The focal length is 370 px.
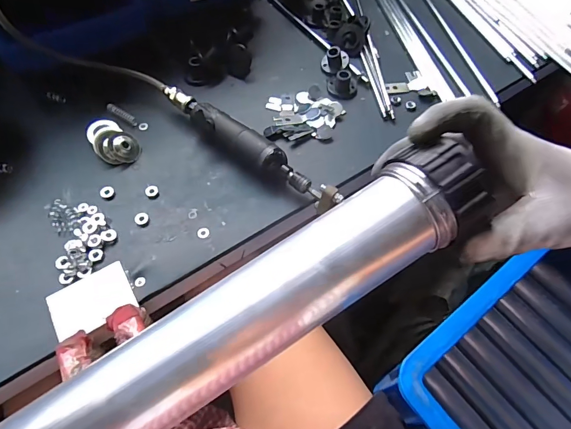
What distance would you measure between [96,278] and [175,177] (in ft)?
0.477

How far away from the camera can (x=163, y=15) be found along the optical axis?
56.9 cm

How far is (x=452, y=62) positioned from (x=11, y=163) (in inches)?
25.22

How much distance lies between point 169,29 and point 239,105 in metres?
0.182

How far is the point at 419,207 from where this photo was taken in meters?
0.198

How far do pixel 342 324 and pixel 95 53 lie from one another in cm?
63.6

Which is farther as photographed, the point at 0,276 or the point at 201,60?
the point at 201,60

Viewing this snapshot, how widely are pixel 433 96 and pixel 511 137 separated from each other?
362 mm

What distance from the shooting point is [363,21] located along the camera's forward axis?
584mm

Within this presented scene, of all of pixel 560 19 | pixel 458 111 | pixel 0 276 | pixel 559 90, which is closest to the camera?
pixel 458 111

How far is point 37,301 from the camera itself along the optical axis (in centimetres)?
36.6

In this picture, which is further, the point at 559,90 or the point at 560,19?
the point at 559,90

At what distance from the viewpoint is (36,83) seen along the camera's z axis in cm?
49.8

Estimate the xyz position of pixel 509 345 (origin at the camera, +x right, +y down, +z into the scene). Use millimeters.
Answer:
(440, 257, 719)

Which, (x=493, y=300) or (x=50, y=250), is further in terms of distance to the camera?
(x=493, y=300)

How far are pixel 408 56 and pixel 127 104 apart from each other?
44.0 centimetres

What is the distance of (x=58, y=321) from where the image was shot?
35.4cm

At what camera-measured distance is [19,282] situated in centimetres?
37.8

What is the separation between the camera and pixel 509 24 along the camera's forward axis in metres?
0.639

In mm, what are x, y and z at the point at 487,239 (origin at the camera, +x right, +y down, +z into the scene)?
(119, 15, 216)

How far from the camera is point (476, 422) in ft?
2.138

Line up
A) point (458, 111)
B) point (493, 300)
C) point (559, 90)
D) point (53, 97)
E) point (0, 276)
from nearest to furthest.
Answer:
point (458, 111), point (0, 276), point (493, 300), point (53, 97), point (559, 90)

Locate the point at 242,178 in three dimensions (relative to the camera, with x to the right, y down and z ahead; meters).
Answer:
(-0.053, -0.044, 0.449)
